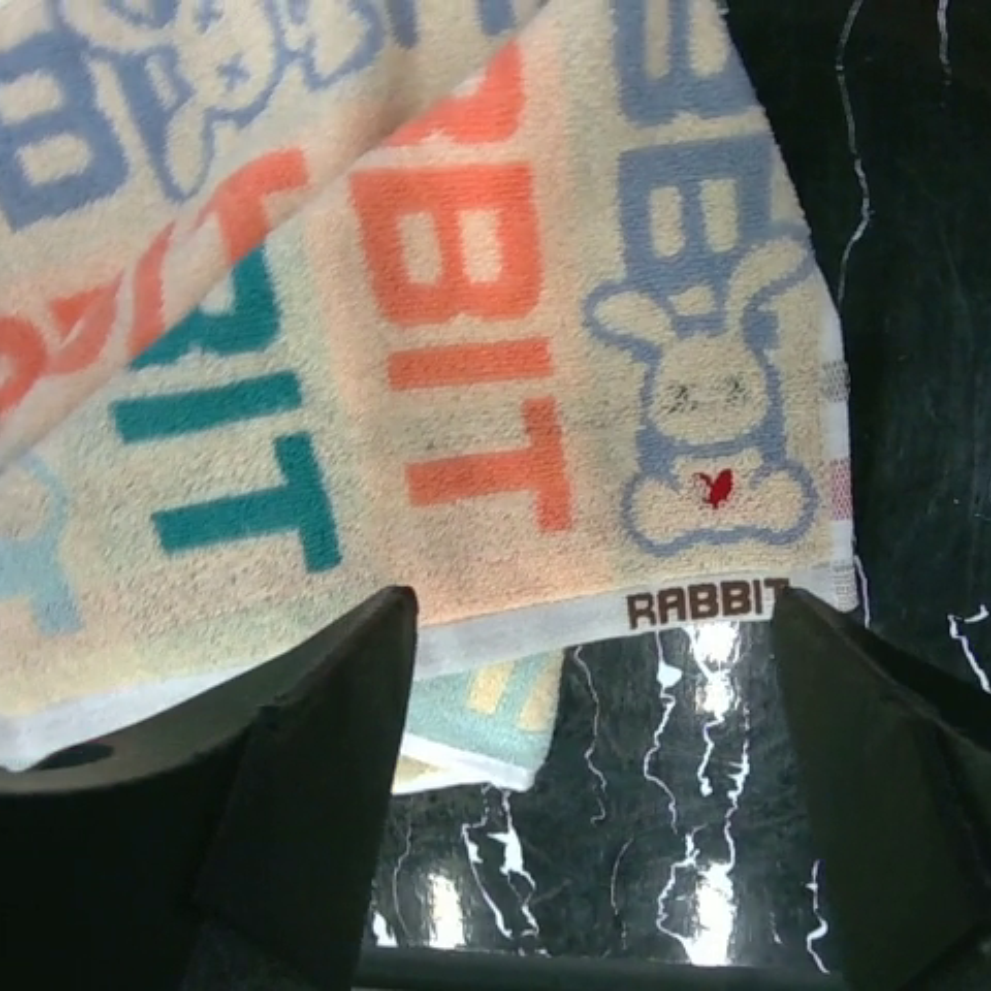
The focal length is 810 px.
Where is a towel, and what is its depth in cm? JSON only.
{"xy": [523, 380], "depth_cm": 19.9}
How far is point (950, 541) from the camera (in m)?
0.216
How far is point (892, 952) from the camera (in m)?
0.089
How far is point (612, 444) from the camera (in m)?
0.209
